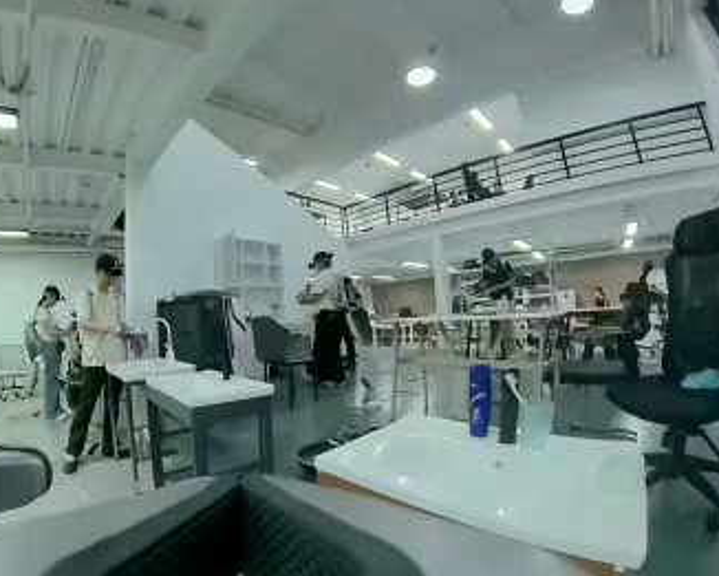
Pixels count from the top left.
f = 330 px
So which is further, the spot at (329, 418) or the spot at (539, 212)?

the spot at (539, 212)

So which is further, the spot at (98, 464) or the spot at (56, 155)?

the spot at (56, 155)

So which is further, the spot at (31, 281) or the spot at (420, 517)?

the spot at (31, 281)

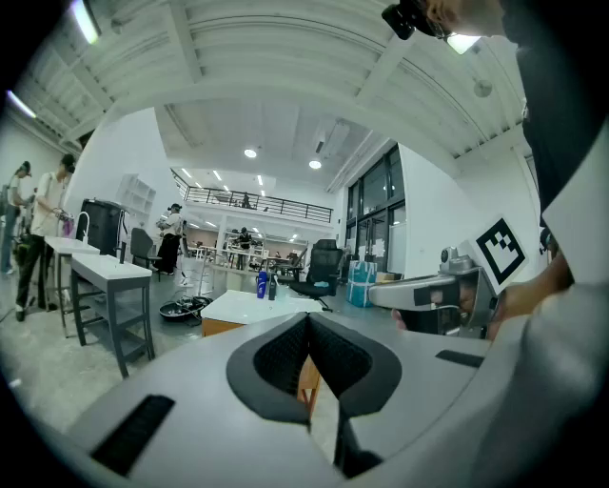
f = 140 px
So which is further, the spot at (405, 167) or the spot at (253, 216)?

the spot at (253, 216)

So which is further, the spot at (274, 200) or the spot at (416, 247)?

the spot at (274, 200)

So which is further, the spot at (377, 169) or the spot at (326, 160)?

the spot at (326, 160)

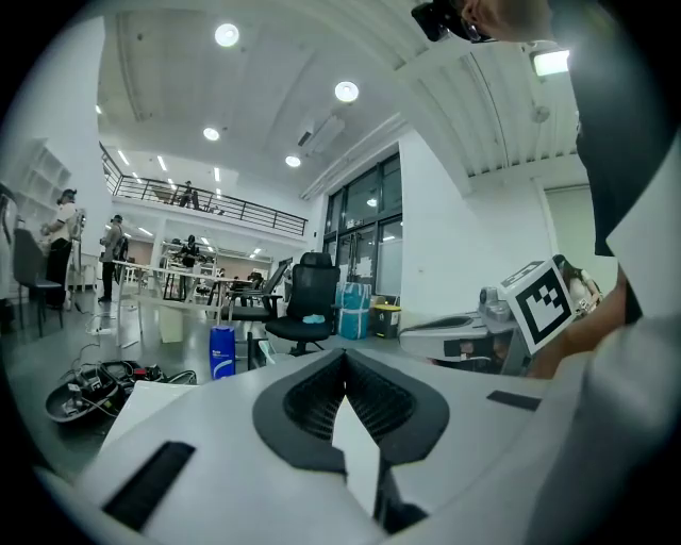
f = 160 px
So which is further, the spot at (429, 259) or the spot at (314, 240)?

the spot at (314, 240)

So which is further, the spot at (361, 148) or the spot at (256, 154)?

the spot at (256, 154)

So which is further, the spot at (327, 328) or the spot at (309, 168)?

the spot at (309, 168)

